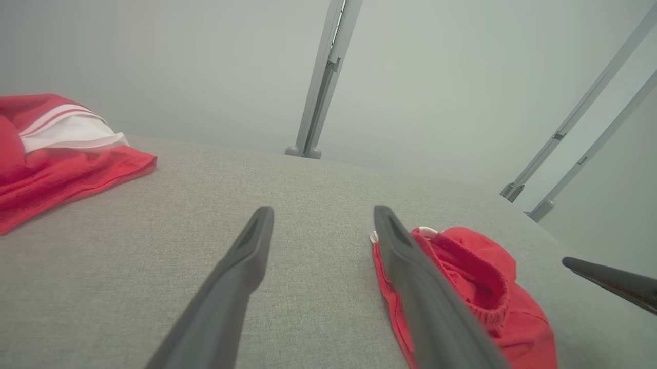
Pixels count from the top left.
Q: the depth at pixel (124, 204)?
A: 0.242 m
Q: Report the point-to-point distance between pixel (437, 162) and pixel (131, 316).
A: 0.942 m
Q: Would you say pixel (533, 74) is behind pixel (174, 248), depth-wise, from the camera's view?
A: yes
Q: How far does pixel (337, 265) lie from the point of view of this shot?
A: 0.255 m
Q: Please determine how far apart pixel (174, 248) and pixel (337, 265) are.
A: 0.150 m
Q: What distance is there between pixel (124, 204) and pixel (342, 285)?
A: 0.224 m
